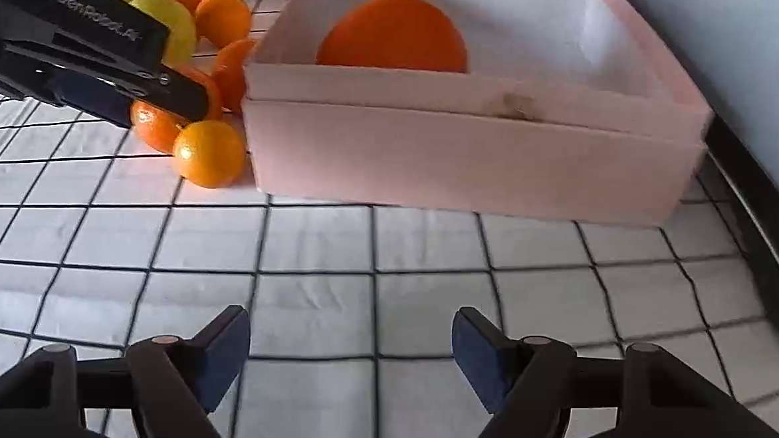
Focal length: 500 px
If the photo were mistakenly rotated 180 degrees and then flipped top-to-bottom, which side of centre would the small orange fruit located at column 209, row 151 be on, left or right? Right
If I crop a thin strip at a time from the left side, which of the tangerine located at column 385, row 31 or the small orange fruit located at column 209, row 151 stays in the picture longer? The tangerine
